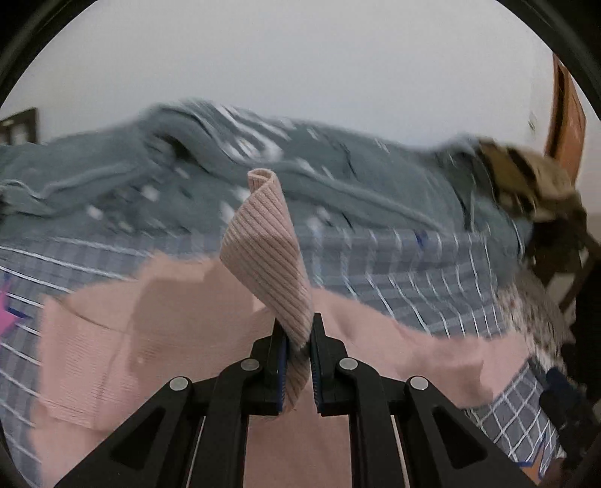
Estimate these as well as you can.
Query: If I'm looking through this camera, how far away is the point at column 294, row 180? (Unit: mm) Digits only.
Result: 328
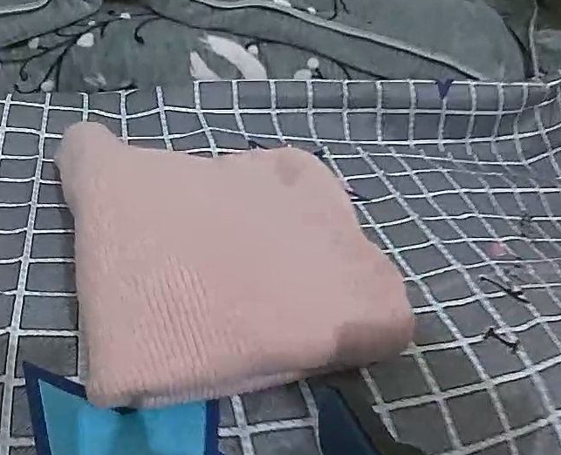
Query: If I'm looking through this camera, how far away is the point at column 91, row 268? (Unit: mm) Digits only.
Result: 287
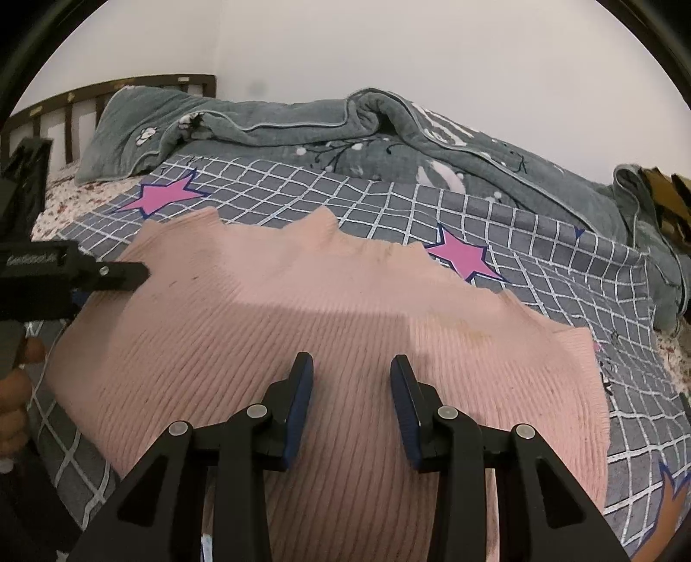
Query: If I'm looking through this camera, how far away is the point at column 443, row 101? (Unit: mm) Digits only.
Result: 615
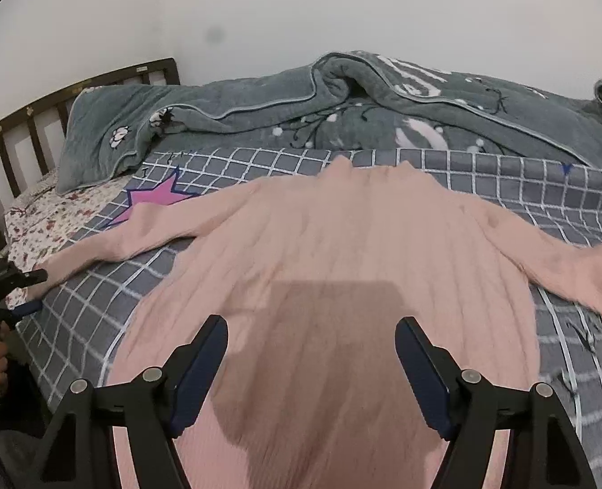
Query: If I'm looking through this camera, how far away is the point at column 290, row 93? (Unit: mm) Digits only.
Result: 501
